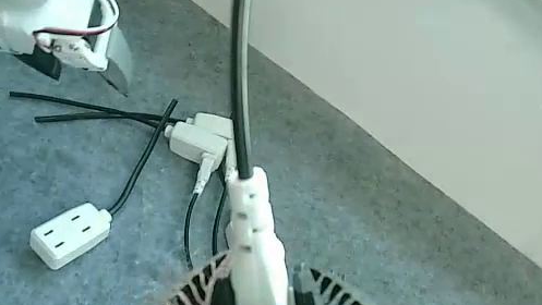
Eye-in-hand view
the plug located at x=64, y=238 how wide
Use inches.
My estimate is 1.4 inches.
